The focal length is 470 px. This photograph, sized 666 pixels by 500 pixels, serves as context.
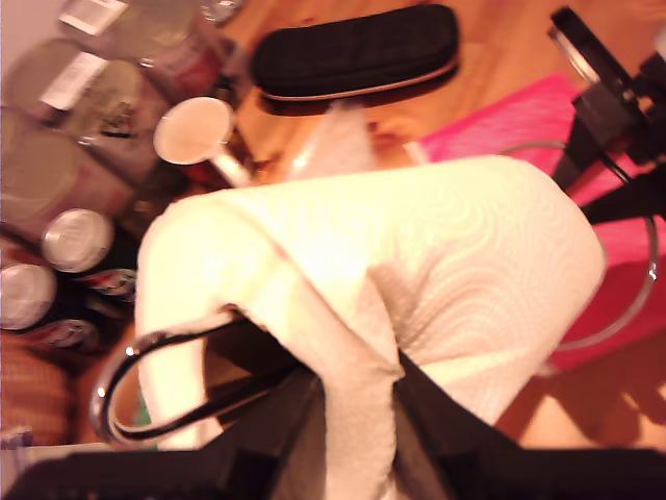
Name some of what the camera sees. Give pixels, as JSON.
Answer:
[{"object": "metallic stand", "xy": [100, 405]}]

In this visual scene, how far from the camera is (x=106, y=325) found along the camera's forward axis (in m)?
0.468

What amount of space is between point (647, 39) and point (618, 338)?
0.309 metres

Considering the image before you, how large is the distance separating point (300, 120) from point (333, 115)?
0.041m

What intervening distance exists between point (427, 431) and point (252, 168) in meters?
0.471

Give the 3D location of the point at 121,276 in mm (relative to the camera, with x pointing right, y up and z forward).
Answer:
(-203, -19, 439)

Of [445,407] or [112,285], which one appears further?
[112,285]

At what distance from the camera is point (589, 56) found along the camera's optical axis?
0.796 feet

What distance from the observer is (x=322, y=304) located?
10.3 centimetres

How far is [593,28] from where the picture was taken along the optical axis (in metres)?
0.488

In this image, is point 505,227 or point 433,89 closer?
point 505,227

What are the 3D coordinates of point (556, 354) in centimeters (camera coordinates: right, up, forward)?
(17.1, -7.8, 37.3)

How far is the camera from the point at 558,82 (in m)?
0.472

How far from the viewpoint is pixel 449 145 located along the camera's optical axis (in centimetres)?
47.7

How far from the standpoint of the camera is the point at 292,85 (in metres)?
0.520

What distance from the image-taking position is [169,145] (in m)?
0.477

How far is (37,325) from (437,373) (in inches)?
15.57
